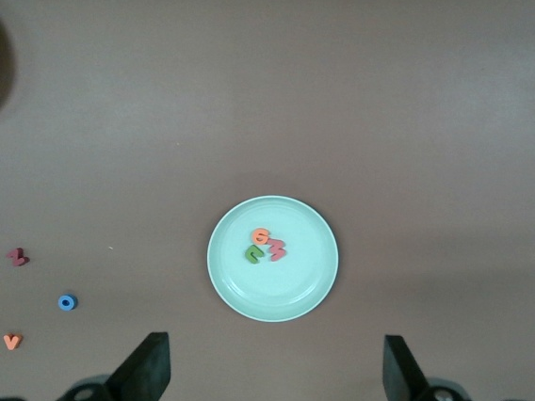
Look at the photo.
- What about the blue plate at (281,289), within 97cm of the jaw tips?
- yes
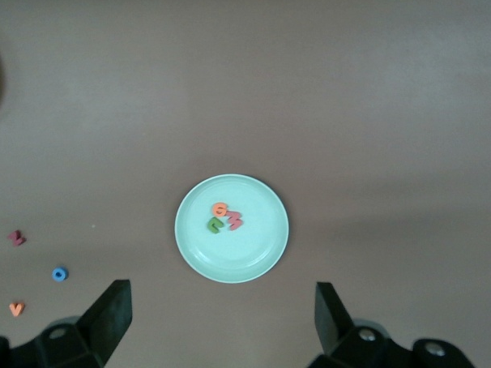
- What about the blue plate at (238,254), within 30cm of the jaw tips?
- no
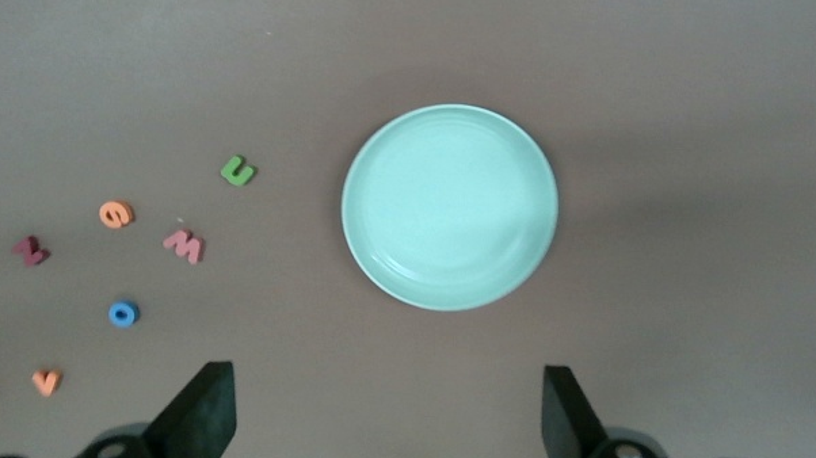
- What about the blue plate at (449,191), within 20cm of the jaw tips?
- no
